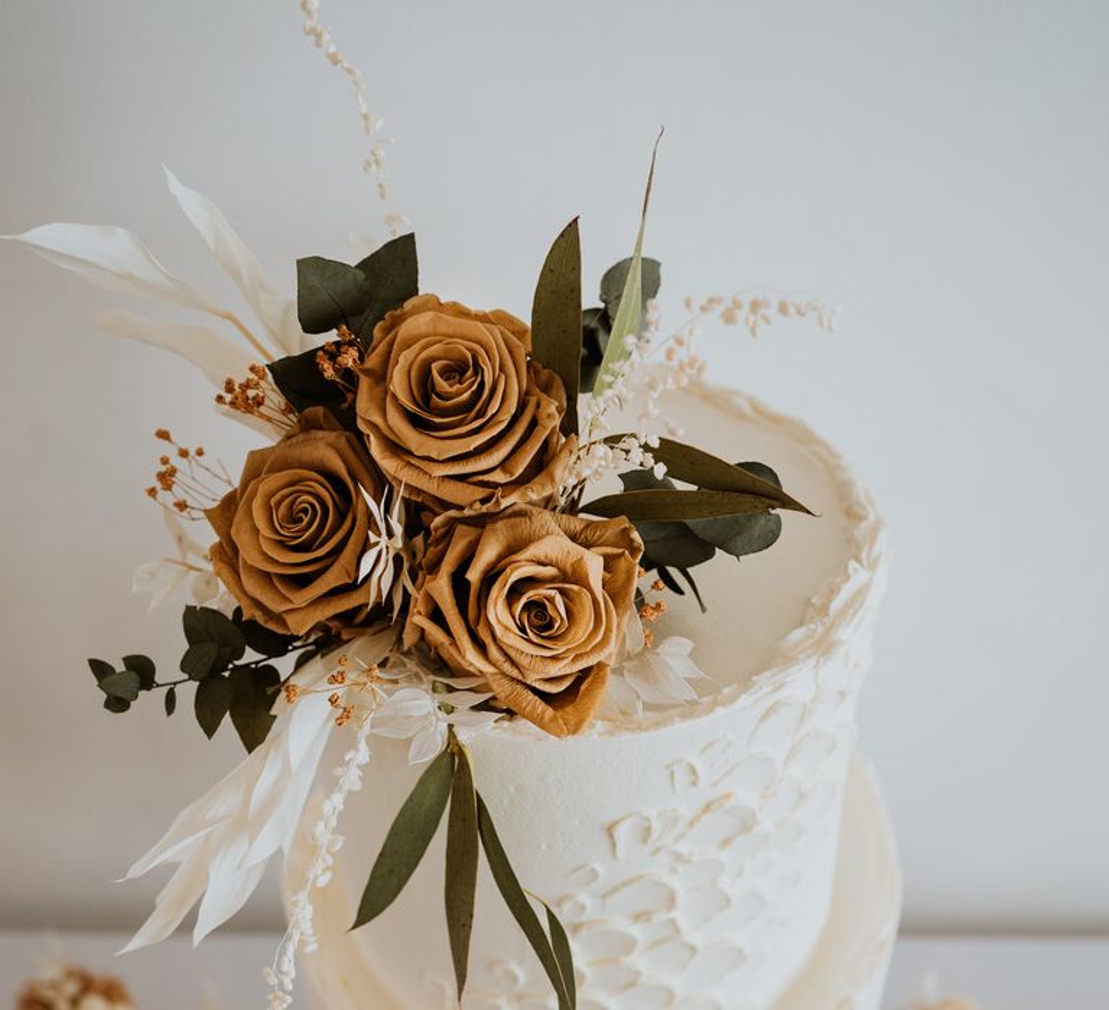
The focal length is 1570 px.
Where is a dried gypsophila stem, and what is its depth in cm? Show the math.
Pixel: (315, 873)
Opposite edges: (272, 1009), (364, 720)
Size in pixels = sqrt((364 - 272)^2 + (1009 - 720)^2) = 303 px
Actual size ≈ 7.1 cm
Depth = focal length * actual size / size in pixels = 1570 * 7.1 / 303 = 36.8 cm
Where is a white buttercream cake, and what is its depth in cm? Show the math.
Pixel: (676, 794)
Opposite edges: (477, 1006), (884, 538)
Size in pixels = sqrt((884 - 477)^2 + (1006 - 538)^2) = 620 px
Actual size ≈ 17.0 cm
Depth = focal length * actual size / size in pixels = 1570 * 17.0 / 620 = 43.0 cm
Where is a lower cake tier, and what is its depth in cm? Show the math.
Pixel: (813, 984)
Opposite edges: (311, 971), (900, 906)
Size in pixels = sqrt((900 - 311)^2 + (971 - 906)^2) = 593 px
Actual size ≈ 18.8 cm
Depth = focal length * actual size / size in pixels = 1570 * 18.8 / 593 = 49.8 cm
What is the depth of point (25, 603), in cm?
57.7
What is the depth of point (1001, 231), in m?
0.524
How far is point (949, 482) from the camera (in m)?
0.577
